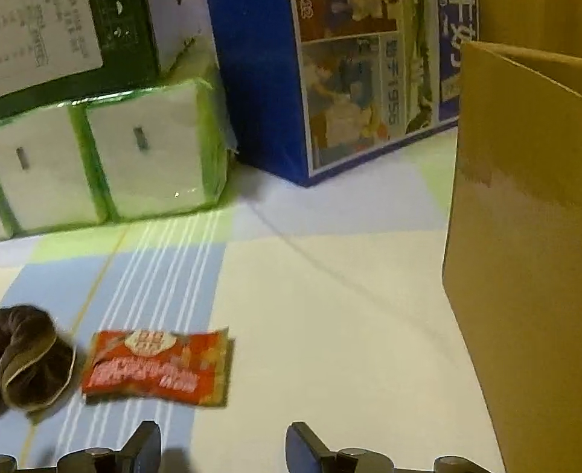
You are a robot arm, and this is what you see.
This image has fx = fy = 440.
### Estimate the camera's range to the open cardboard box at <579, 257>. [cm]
10.3 centimeters.

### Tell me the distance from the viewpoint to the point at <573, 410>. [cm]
About 10.2 centimeters.

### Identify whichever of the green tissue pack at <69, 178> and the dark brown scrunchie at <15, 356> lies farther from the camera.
I think the green tissue pack.

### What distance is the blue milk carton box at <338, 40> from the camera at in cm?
I'd estimate 30.8 centimeters.

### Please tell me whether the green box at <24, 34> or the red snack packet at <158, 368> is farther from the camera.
The green box is further away.

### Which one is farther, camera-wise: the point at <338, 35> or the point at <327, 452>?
The point at <338, 35> is more distant.

